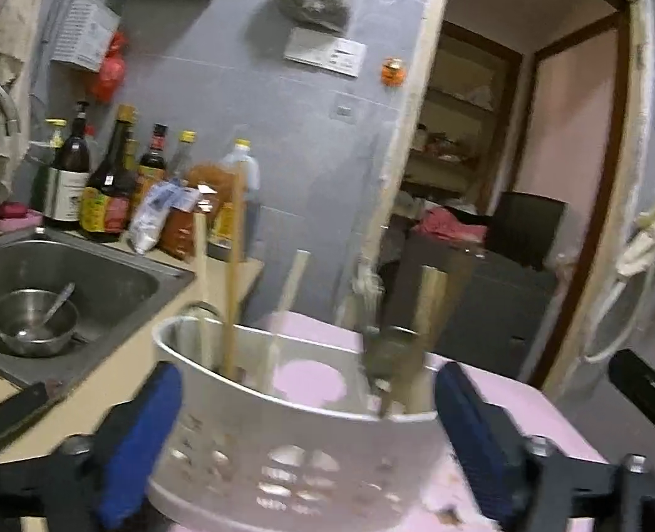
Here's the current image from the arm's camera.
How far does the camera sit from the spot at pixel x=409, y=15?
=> 0.767 m
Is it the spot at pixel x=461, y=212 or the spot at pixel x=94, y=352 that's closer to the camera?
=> the spot at pixel x=94, y=352
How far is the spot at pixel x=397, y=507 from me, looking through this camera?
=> 0.207 m
